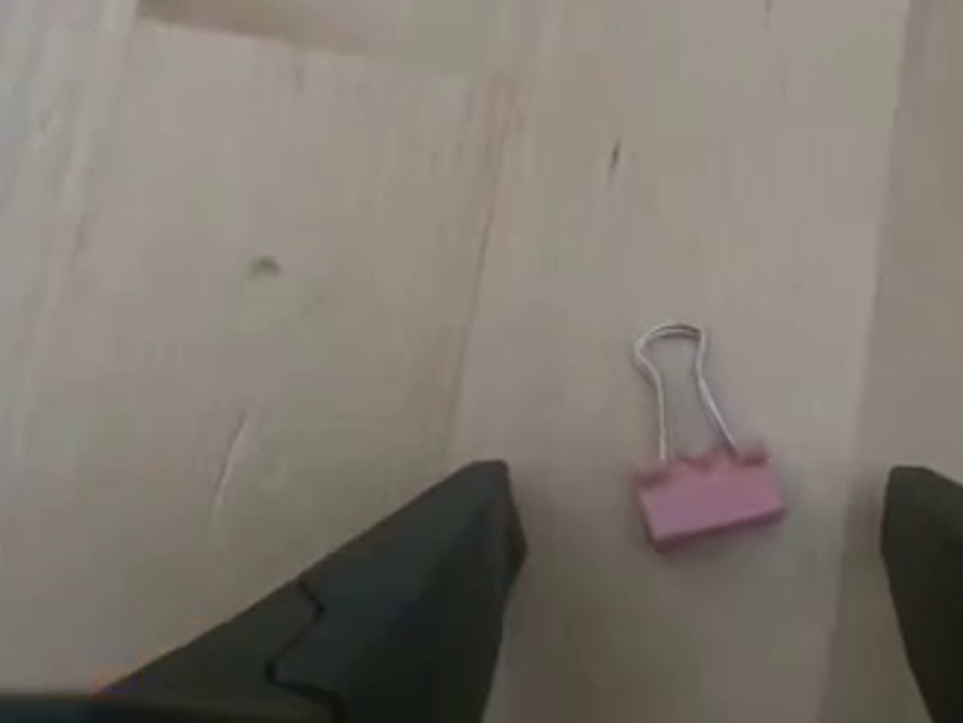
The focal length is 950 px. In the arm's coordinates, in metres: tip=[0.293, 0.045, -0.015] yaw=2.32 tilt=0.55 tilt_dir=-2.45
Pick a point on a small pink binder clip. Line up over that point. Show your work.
Small pink binder clip: pixel (703, 483)
Where the gripper would land: (697, 533)
Gap right in the image ≈ 0.001 m
Gap up in the image ≈ 0.005 m
Image right, in the arm's axes = (cos(yaw), sin(yaw)) = (cos(2.32), sin(2.32)) = (-0.681, 0.732)
Image up, in the arm's axes = (-sin(yaw), cos(yaw)) = (-0.732, -0.681)
Move = gap right × image right + gap up × image up = 0.001 × (-0.681, 0.732) + 0.005 × (-0.732, -0.681) = (-0.004, -0.003) m
Target = tip + move = (0.293, 0.045) + (-0.004, -0.003) = (0.289, 0.042) m
Length of the move = √((-0.004)² + (-0.003)²) = 0.005 m
Lined up before moving (within 0.02 m)? 0.005 < 0.02, so yes
